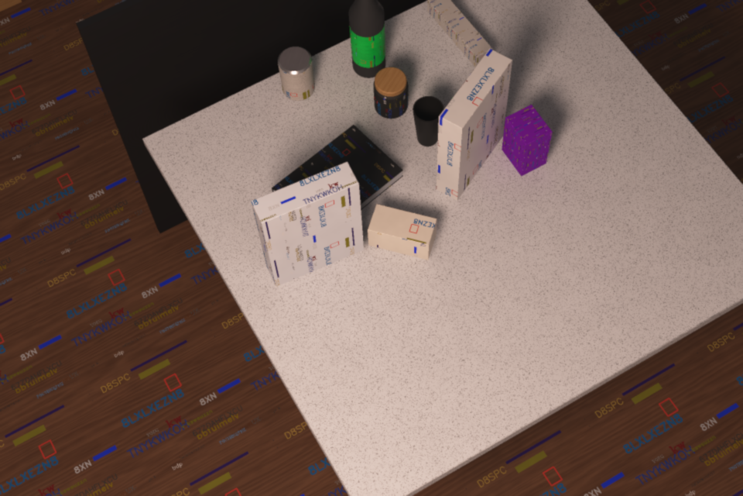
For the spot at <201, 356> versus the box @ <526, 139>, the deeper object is the spot at <201, 356>.
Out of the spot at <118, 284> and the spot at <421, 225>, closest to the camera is the spot at <421, 225>.
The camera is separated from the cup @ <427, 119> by 2.6 m.
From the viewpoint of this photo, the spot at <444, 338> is 2.4 m away.
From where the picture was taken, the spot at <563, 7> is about 2.8 m away.
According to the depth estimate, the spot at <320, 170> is 2.6 m from the camera.
